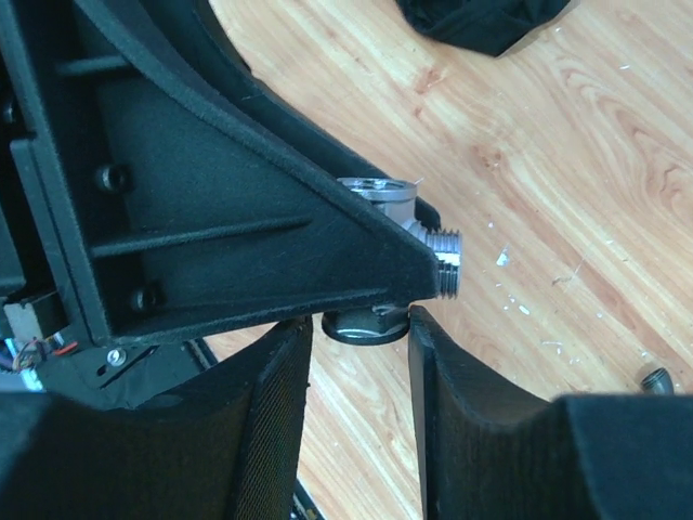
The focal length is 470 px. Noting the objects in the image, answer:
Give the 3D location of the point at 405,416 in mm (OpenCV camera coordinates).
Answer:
(44, 116, 343)

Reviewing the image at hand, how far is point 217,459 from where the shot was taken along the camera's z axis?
0.07 metres

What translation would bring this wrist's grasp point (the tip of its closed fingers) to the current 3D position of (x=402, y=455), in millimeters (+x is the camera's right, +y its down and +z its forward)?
(36, 124, 188)

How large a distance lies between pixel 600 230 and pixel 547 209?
42 mm

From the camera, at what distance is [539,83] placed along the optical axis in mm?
375

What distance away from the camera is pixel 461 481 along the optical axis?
73 mm

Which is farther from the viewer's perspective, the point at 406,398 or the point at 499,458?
the point at 406,398

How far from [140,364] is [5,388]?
0.12m

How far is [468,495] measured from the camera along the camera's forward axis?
0.07 metres

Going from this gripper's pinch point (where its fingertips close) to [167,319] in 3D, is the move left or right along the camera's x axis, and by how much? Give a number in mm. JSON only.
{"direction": "left", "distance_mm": 49}

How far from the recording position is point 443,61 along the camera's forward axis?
1.302 ft

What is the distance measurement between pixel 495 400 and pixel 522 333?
285mm

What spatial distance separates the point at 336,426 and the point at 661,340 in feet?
0.81

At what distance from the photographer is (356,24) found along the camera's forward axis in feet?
1.39

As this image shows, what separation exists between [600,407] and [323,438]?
13.49 inches

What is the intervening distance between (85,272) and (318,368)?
0.896 feet

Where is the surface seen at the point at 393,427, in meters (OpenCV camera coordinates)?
(0.036, 0.124, 0.343)

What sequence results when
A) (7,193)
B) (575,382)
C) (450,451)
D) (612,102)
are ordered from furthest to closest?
(612,102) > (575,382) > (7,193) > (450,451)

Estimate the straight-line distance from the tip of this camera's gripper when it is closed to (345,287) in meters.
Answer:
0.03

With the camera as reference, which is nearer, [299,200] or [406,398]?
[299,200]

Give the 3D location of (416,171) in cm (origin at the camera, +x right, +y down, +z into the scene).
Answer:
(5.9, -7.3, 38.2)

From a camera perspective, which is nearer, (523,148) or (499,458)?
(499,458)

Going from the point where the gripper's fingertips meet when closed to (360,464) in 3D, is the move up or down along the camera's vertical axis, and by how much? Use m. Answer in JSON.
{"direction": "down", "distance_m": 0.132}

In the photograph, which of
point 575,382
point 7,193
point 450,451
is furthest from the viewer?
point 575,382

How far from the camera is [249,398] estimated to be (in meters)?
0.09

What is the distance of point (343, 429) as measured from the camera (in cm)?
35.0

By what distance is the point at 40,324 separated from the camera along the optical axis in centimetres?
10.6
